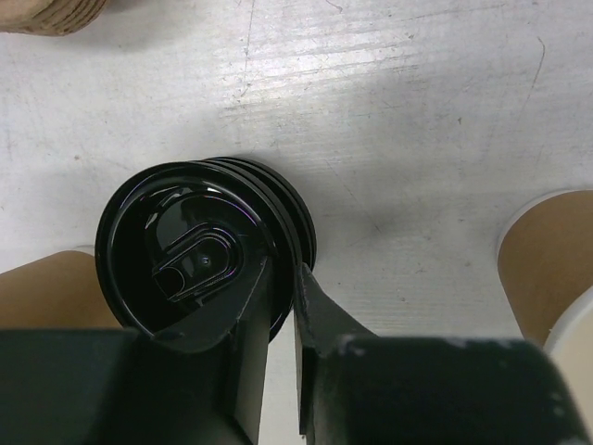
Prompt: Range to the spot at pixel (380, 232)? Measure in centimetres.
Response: ~19.5cm

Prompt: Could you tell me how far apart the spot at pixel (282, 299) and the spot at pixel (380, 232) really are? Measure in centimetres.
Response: ~7.2cm

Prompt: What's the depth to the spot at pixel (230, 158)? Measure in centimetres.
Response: ~18.8cm

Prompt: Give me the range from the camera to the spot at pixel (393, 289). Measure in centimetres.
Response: ~20.5cm

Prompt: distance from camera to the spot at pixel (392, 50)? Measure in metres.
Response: ~0.165m

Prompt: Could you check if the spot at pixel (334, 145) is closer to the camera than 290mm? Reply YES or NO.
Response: YES

